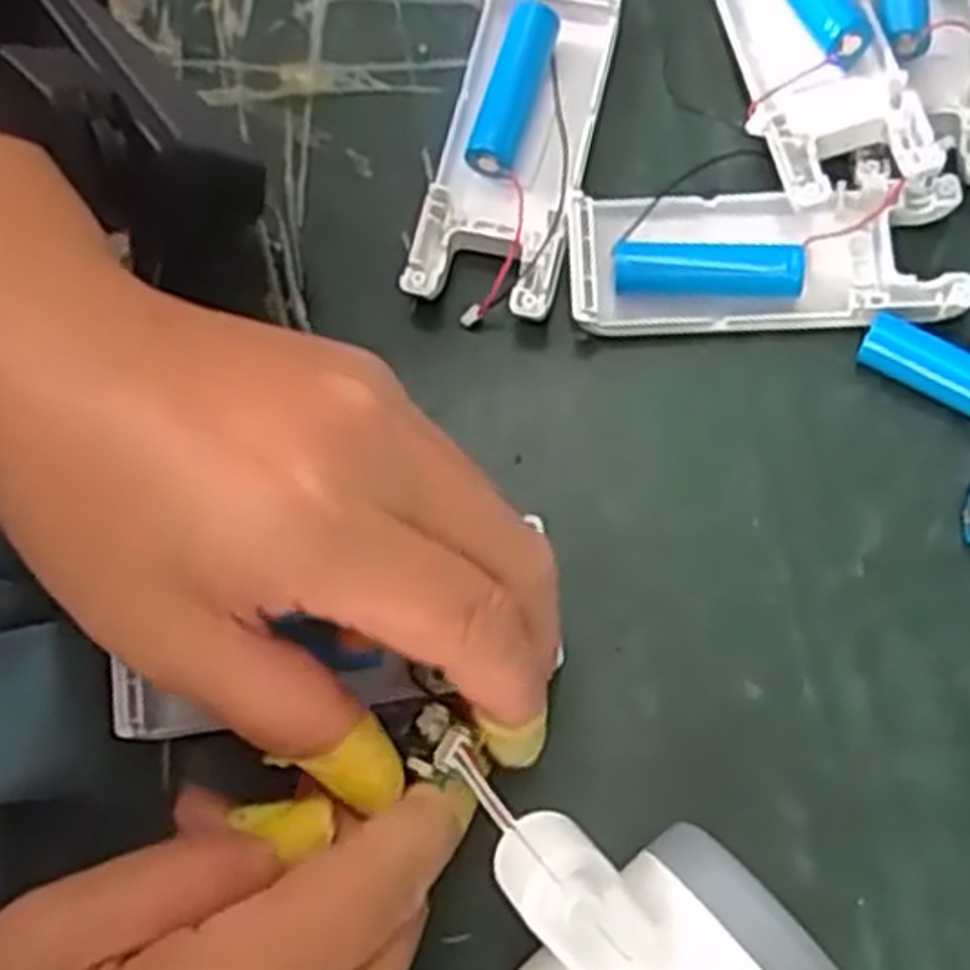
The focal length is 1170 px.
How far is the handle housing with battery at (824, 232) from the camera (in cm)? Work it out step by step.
Edges: (571, 306), (969, 277)
Physical span ≈ 10.9 cm
Span in the image = √((969 − 571)² + (306 − 277)²) = 399 px
Depth = focal length × physical span ÷ span in the image = 1170 × 10.9 ÷ 399 = 32.0 cm
